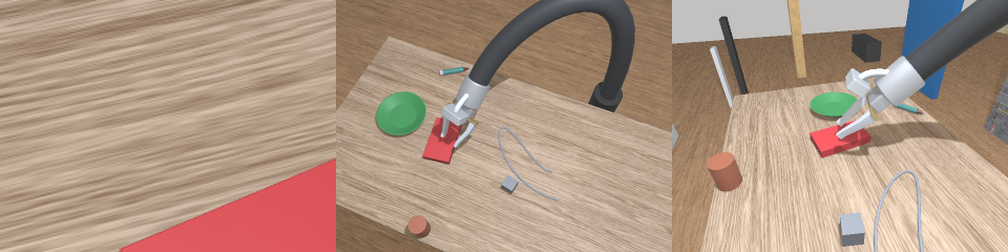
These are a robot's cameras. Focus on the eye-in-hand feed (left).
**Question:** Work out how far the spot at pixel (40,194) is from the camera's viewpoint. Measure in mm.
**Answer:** 188

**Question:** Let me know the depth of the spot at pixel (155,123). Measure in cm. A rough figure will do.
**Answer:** 21

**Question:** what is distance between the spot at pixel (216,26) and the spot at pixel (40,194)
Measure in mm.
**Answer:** 110

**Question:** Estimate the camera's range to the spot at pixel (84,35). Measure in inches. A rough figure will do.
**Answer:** 9

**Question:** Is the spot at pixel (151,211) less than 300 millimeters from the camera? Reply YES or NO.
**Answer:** YES

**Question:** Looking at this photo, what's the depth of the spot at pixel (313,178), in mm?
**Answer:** 164

